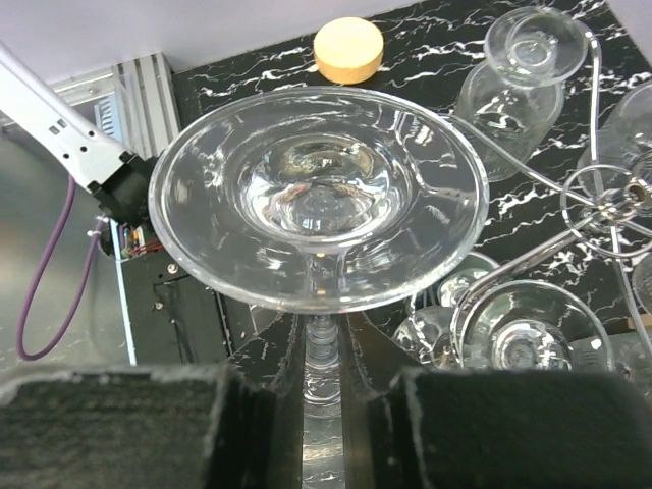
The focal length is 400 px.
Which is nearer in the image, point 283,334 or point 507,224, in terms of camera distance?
point 283,334

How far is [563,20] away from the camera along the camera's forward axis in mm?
235

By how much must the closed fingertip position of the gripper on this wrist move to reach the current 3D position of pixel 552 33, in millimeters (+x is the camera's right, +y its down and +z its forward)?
(135, -148, 86)

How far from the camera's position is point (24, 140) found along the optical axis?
0.651m

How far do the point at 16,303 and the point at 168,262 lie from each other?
0.753ft

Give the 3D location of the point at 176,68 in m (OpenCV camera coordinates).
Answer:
(-0.282, -0.331, 0.727)

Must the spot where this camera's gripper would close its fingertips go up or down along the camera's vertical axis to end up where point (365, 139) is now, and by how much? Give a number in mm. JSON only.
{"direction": "up", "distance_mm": 45}

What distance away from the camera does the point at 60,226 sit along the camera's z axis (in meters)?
0.594

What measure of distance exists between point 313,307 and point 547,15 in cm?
26.3

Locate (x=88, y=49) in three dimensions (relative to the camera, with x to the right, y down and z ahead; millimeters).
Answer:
(-396, -326, 646)

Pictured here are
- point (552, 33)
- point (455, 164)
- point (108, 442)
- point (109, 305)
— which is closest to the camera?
point (108, 442)

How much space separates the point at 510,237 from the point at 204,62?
600 millimetres

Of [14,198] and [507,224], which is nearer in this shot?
[507,224]

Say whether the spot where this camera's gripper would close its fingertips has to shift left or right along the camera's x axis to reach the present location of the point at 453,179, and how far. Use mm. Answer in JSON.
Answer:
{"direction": "right", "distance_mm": 28}

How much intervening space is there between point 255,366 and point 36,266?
0.653m

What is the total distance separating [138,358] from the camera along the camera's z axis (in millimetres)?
525

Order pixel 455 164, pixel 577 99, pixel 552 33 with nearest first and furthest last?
pixel 455 164 → pixel 552 33 → pixel 577 99

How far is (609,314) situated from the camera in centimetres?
51.3

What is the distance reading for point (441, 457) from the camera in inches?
1.18

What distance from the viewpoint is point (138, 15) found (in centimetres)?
61.9

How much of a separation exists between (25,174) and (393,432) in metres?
0.778

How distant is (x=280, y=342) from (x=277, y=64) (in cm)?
66.5

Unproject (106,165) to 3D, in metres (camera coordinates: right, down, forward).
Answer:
(-0.244, -0.091, 0.432)

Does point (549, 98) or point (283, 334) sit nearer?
point (283, 334)

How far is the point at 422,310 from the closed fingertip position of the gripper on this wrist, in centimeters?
39.6

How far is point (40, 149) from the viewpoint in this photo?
643 mm

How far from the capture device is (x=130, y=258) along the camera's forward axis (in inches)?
22.43
